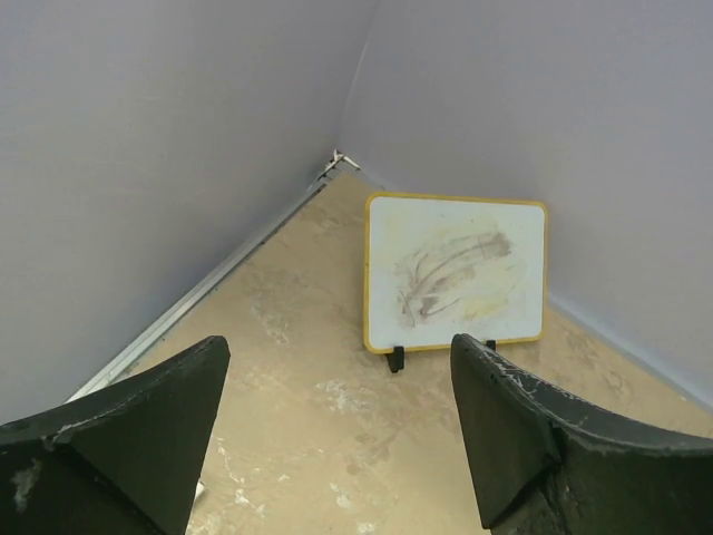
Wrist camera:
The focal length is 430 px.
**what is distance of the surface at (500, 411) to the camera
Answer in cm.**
9.7 centimetres.

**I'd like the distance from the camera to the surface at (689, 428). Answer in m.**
0.680 metres.

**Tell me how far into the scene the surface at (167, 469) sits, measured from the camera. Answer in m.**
0.099 metres.

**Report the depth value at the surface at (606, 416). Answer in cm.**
8.0 centimetres.

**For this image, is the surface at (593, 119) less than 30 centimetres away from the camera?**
No.

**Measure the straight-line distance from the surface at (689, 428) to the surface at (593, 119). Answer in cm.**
51.3 centimetres.

